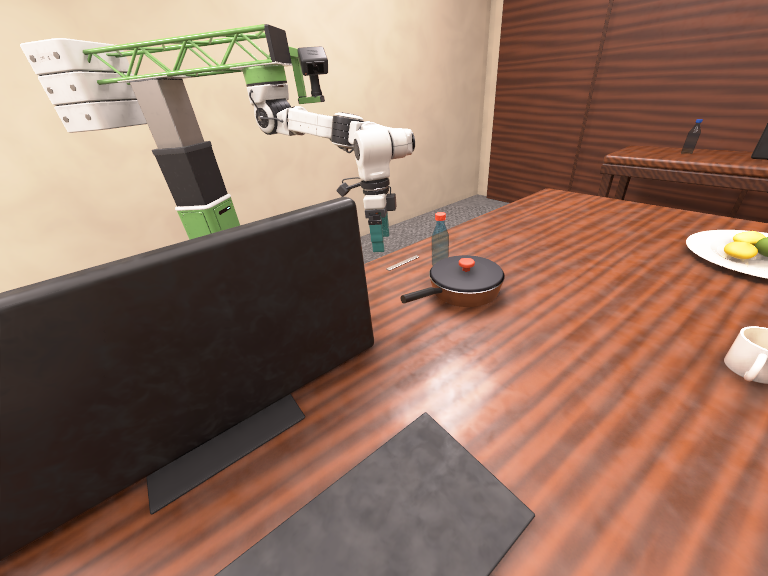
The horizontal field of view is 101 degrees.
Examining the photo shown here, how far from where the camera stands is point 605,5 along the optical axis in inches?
98.14

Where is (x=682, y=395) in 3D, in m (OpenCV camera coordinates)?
(0.547, 0.197, 0.580)

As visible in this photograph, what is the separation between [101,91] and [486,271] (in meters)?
1.49

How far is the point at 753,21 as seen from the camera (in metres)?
1.98

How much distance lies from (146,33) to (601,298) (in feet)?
8.77

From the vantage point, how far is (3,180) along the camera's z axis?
172.9 cm

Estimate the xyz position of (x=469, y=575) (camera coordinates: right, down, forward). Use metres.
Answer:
(0.105, 0.354, 0.389)

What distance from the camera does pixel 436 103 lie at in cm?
327.8

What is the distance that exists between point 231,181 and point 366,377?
228.6 centimetres

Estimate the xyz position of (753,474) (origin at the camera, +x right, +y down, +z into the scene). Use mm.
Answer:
(539, 272, 461)

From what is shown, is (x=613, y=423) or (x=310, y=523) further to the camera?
(x=613, y=423)

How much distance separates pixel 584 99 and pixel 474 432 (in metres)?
3.41

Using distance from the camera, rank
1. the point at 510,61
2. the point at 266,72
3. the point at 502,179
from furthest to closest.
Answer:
1. the point at 502,179
2. the point at 510,61
3. the point at 266,72

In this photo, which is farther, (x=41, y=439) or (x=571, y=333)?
(x=571, y=333)

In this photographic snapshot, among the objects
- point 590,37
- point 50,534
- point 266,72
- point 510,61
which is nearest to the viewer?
point 50,534

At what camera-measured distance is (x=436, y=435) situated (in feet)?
1.80

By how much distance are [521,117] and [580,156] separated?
29.56 inches

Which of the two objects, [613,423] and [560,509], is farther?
[613,423]

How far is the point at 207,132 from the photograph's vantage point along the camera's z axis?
7.214 ft

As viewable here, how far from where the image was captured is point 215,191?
136.8cm

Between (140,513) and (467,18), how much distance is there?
4.17m

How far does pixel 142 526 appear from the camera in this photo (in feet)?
1.55

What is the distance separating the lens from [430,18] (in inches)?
113.47
